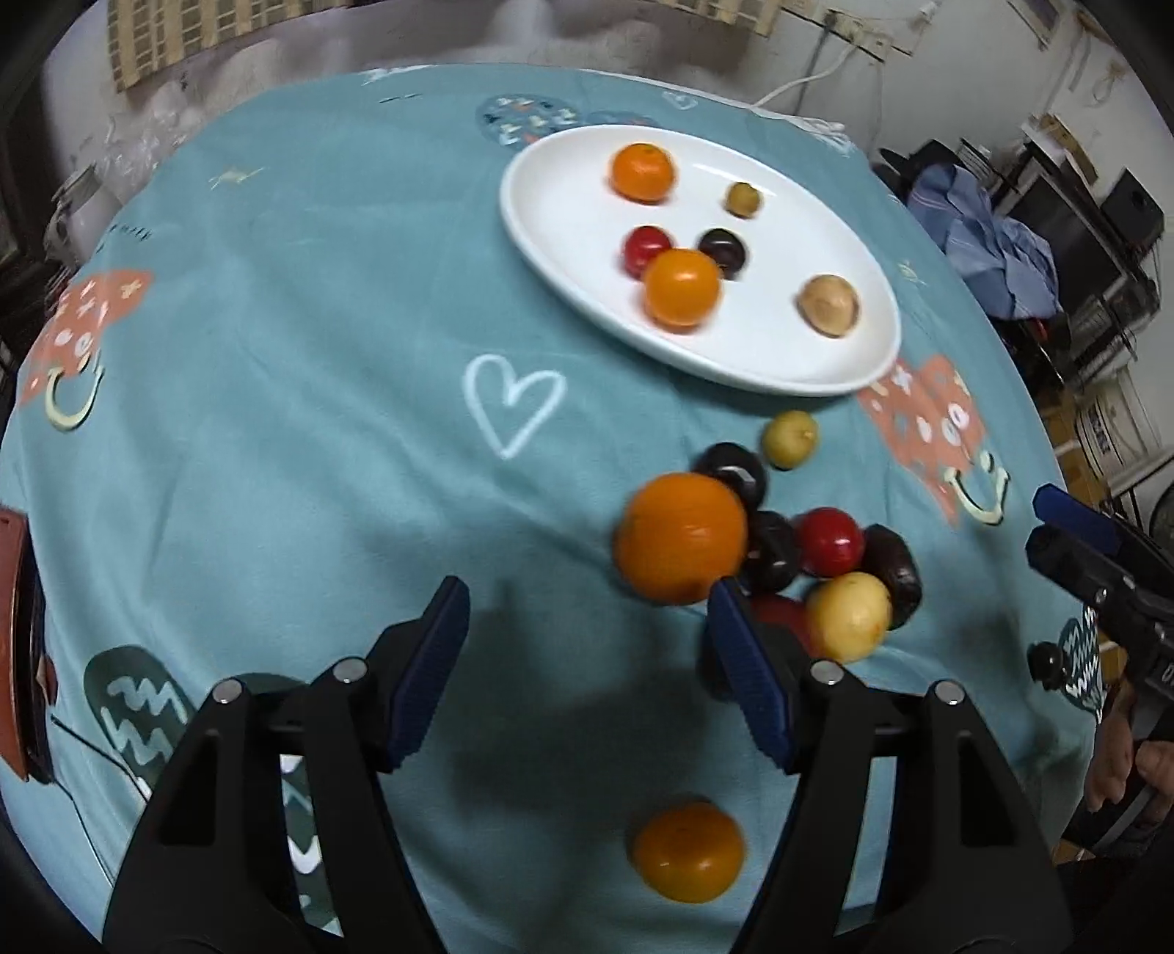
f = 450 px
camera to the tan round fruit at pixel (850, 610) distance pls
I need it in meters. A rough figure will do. 0.14 m
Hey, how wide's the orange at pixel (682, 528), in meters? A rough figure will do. 0.04 m
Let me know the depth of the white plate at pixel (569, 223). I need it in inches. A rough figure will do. 9 in
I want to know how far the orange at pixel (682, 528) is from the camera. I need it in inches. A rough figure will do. 5 in
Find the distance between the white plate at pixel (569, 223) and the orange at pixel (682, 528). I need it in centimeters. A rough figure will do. 20 cm
